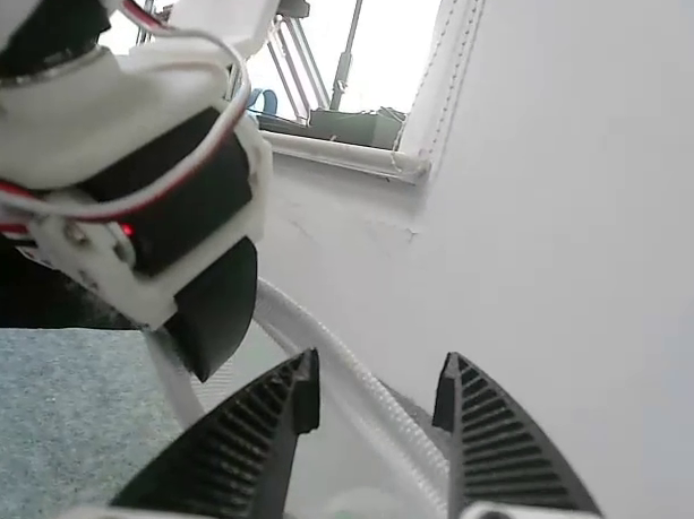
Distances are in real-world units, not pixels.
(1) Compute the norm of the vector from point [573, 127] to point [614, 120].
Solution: 3.4 cm.
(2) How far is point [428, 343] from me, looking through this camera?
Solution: 53.0 cm.
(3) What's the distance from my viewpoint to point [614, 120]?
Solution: 41.3 cm.
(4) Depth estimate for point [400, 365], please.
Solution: 55.4 cm.
